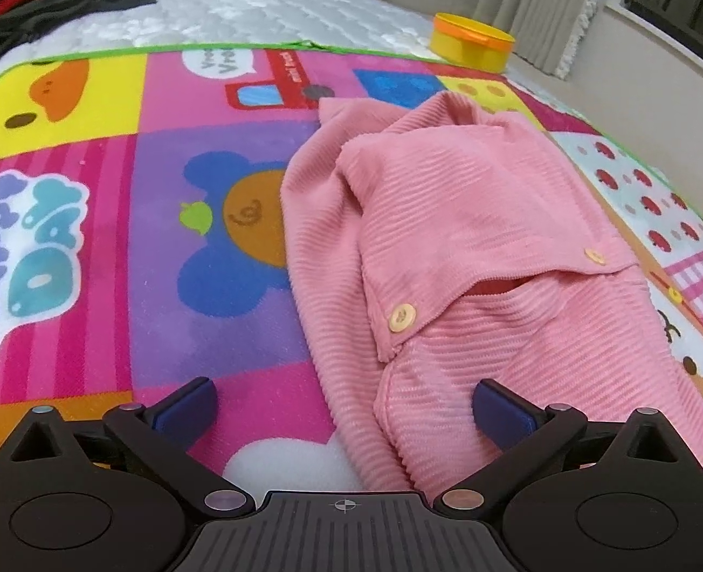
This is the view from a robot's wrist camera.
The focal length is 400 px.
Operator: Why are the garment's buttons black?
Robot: The buttons aren't black; they are pale yellow.
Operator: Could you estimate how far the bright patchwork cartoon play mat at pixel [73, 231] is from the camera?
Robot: 181mm.
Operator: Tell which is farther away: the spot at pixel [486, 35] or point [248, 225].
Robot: The spot at pixel [486, 35].
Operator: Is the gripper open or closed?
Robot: It is open.
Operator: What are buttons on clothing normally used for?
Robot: They are normally used to fasten parts of a garment together.
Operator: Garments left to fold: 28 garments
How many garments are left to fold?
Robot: There are 28 garments left to fold.
